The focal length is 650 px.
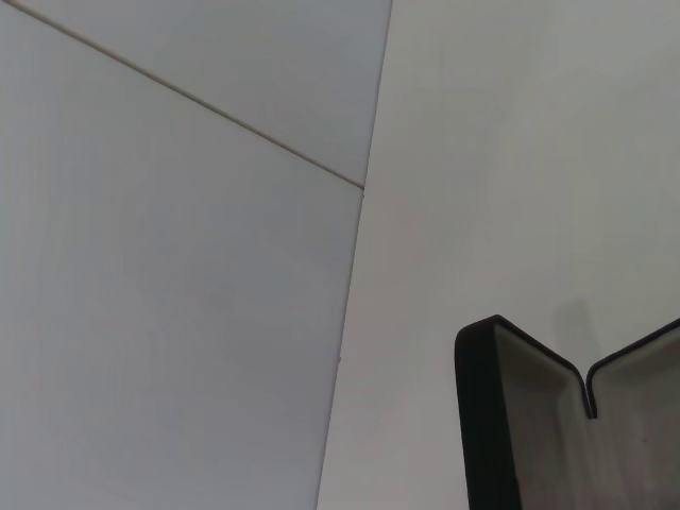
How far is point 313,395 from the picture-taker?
1.345ft

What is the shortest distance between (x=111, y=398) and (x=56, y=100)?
0.168 meters

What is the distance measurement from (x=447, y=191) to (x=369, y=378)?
5.00 inches

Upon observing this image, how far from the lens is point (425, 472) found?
339 mm

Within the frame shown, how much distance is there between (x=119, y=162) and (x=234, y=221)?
76 mm

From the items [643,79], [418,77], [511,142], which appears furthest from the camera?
[418,77]

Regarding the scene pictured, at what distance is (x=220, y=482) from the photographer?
0.359 metres

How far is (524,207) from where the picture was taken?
34.5cm

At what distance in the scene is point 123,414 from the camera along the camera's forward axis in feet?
1.112

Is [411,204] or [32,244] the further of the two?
[411,204]

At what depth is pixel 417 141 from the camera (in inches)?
17.78

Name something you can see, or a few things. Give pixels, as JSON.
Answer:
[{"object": "open case", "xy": [531, 426]}]

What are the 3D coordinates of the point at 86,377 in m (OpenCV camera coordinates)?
(-0.126, 0.061, 0.333)

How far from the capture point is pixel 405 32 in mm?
521

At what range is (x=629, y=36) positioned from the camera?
320 mm

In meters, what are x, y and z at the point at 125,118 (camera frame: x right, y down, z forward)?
(-0.122, -0.082, 0.385)

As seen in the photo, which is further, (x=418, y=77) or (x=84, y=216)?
(x=418, y=77)

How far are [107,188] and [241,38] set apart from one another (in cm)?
15.6
